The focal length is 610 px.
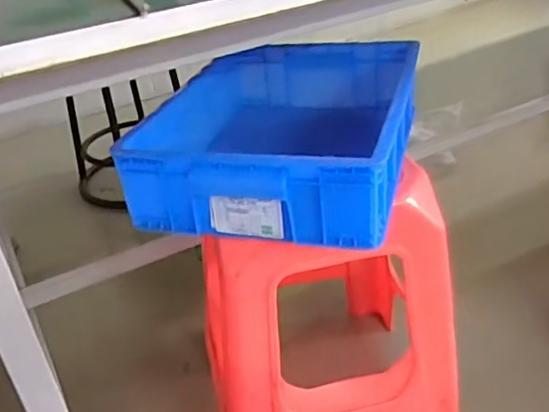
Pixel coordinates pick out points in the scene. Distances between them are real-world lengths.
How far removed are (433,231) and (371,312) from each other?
0.44 meters

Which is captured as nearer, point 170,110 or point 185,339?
point 170,110

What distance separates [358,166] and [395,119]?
103mm

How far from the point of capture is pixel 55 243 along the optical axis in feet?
5.66

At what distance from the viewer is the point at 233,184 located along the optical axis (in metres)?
0.63

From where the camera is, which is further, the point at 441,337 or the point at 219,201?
the point at 441,337

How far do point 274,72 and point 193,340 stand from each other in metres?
0.52

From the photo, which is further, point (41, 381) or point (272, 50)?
point (272, 50)

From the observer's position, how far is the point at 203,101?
2.685 feet

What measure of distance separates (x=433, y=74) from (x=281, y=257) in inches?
60.20

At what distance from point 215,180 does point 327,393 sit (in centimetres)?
35.1

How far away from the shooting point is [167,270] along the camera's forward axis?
119.1 cm

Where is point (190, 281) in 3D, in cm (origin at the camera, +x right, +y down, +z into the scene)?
(-16.4, 14.6, 117.6)

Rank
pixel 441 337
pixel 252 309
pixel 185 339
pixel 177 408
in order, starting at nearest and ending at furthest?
pixel 252 309 < pixel 441 337 < pixel 177 408 < pixel 185 339

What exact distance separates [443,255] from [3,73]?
54.7 cm

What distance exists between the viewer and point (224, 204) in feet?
2.15

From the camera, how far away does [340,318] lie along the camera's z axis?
116.6 cm

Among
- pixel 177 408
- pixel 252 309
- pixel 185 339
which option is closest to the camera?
pixel 252 309

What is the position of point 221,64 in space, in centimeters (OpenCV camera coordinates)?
(-8.0, -21.3, 90.6)

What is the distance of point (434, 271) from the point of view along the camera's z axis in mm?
759

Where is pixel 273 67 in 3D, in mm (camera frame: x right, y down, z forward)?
(-2, -216, 942)

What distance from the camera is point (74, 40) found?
424 mm

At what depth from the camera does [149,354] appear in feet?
3.71
